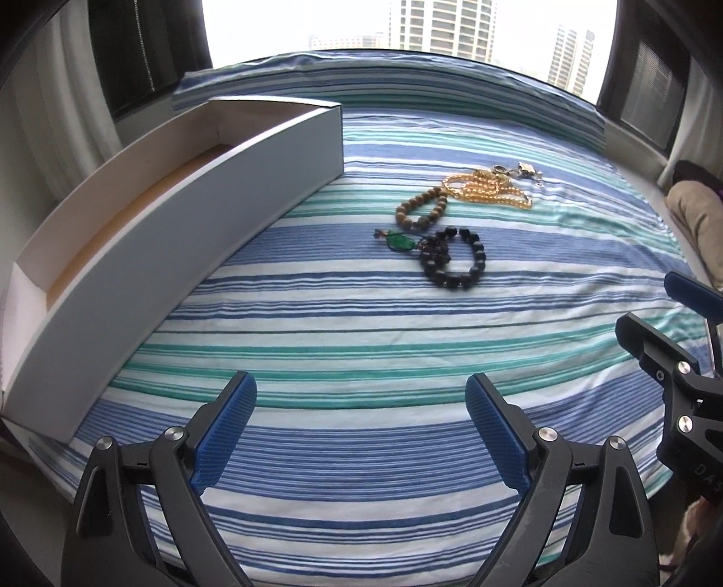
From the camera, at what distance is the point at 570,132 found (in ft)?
1.61

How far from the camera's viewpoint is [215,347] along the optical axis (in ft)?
0.67

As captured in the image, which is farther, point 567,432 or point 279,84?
point 279,84

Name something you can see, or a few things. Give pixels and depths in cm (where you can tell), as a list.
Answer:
- green pendant (399,240): 26.3 cm
- gold necklace (491,189)
- long white box (180,216): 18.5 cm
- brown bracelet (419,209)
- black bracelet (453,263)
- striped bed (361,317): 22.2 cm

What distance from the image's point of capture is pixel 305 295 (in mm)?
234

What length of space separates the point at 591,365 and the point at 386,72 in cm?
62.9

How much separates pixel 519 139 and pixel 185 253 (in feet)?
2.05

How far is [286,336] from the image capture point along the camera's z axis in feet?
0.70

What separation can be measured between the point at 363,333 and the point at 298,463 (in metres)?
0.11

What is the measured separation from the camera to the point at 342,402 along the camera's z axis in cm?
18.4

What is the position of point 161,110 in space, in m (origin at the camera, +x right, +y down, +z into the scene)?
(-0.512, -0.487, 0.455)

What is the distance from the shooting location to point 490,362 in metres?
0.20

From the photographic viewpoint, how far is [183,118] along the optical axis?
1.091ft

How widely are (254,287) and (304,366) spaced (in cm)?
9.0

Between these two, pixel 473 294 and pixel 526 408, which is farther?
pixel 473 294

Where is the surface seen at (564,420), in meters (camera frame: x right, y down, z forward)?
(0.164, 0.097, 0.164)

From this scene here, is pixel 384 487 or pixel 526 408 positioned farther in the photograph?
pixel 526 408

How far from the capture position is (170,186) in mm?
347
